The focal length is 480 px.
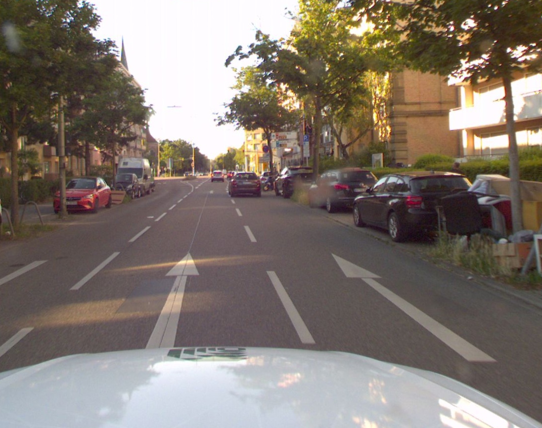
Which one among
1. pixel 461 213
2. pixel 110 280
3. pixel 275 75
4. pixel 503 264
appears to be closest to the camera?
pixel 110 280

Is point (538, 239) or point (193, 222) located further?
point (193, 222)

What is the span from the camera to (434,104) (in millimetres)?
36414

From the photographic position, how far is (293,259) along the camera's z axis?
8376mm

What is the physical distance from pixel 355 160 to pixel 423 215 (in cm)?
2676

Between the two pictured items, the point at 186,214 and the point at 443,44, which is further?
the point at 186,214

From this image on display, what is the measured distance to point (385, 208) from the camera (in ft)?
35.8

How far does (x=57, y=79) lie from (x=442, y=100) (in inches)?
1218

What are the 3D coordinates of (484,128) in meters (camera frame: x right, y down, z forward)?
(12.37, -5.15, 30.31)

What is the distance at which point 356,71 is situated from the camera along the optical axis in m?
20.6

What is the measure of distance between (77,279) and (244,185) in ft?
65.1

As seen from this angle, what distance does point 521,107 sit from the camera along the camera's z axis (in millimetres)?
24861

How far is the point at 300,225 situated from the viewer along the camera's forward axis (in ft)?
45.4

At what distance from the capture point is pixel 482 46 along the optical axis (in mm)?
7401

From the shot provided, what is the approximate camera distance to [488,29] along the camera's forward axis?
6.74m

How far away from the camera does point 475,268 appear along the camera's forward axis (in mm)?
7681

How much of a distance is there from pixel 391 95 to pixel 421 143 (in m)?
4.04

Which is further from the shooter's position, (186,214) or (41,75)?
(186,214)

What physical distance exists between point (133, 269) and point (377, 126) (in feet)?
115

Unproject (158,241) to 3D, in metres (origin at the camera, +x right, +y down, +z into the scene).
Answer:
(-2.51, 0.60, 10.37)

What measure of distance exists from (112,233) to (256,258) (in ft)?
18.3

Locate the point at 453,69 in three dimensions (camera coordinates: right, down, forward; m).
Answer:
(2.63, -2.13, 7.38)

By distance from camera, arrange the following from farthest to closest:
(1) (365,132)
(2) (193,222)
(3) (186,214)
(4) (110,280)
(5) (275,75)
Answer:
(1) (365,132), (5) (275,75), (3) (186,214), (2) (193,222), (4) (110,280)
